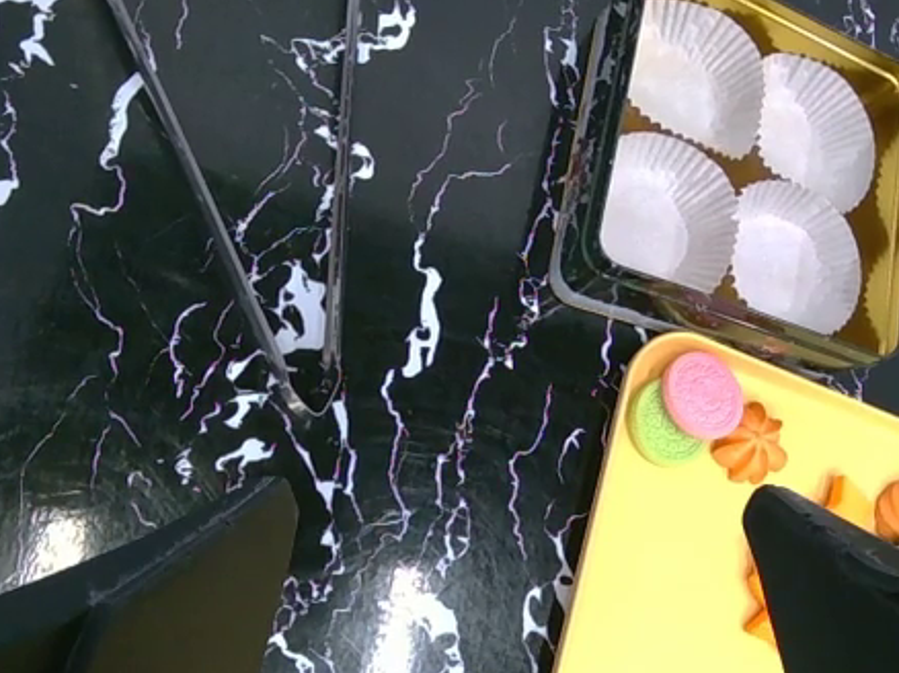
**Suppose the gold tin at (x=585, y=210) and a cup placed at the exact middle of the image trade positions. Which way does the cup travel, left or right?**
Right

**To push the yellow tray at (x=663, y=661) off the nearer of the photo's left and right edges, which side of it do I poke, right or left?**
Left

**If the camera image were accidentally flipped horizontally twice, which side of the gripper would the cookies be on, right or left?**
Right

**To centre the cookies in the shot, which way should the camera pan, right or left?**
Right

